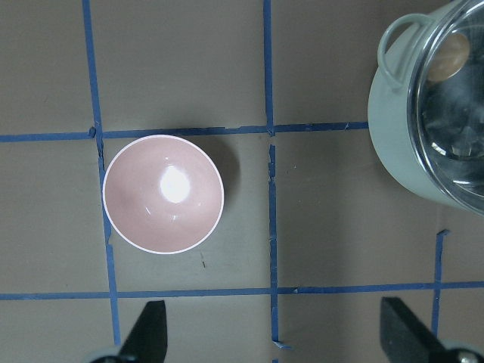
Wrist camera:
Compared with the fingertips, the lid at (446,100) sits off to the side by 23.5 centimetres to the right.
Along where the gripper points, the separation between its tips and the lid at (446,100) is 28.1 centimetres.
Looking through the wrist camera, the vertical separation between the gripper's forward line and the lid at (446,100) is 13.0 centimetres up.
